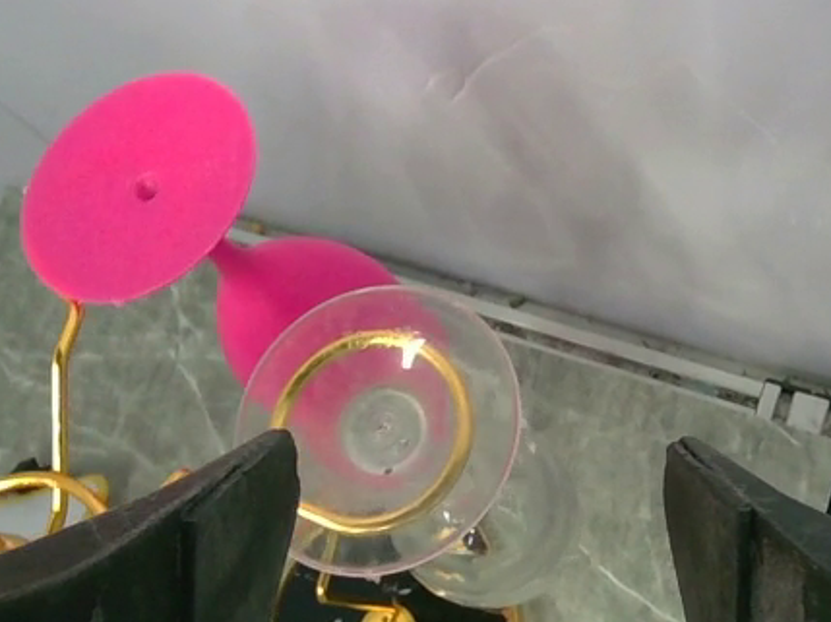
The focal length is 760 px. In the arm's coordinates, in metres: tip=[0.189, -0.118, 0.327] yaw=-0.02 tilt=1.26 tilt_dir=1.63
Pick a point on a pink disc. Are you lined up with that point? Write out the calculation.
Pink disc: pixel (136, 190)
Where the gripper would land if lowered straight down: (635, 579)
Error right in the image ≈ -0.110 m
Error up in the image ≈ 0.083 m
Image right, in the arm's axes = (cos(yaw), sin(yaw)) = (cos(-0.02), sin(-0.02)) = (1.000, -0.020)
Image up, in the arm's axes = (-sin(yaw), cos(yaw)) = (0.020, 1.000)
Move = error right · image right + error up · image up = -0.110 · (1.000, -0.020) + 0.083 · (0.020, 1.000) = (-0.108, 0.085) m
Goal = tip + move = (0.189, -0.118) + (-0.108, 0.085) = (0.081, -0.033) m
Length of the move = √((-0.108)² + 0.085²) = 0.137 m
Lined up (within 0.02 m)? 0.137 ≥ 0.02, so no
